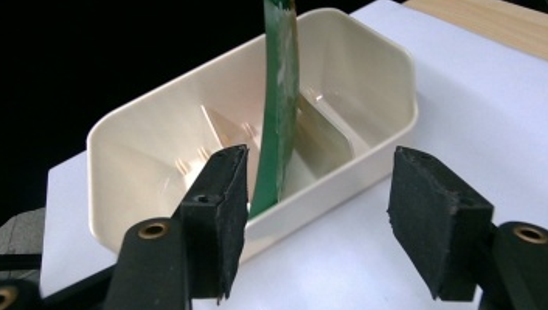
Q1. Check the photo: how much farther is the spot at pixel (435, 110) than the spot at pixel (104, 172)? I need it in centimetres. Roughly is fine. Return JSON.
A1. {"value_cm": 5}

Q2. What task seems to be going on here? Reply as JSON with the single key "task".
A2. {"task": "picking up or placing a long green object at a cream-coloured container"}

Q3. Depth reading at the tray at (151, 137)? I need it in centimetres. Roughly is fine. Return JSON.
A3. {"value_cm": 31}

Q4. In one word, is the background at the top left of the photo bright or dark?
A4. Dark

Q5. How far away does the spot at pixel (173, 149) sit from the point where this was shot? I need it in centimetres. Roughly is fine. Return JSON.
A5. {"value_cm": 33}

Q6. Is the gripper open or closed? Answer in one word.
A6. Open

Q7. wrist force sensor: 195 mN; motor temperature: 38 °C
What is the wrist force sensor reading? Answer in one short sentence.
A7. The wrist force sensor reads 195 mN.

